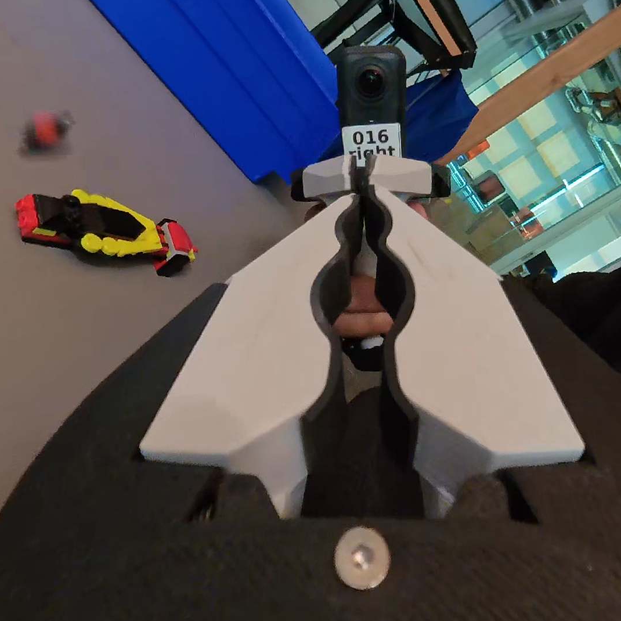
Pixel 221,15 further away than pixel 351,466? -> yes
What's the z-distance of pixel 573,316 from the camera? Roughly is fine. -> 0.35 m
camera to pixel 51,8 distance pls
Roughly is fine. -> 0.30 m
Report the depth value at pixel 262,225. Roughly is fine. -> 0.38 m
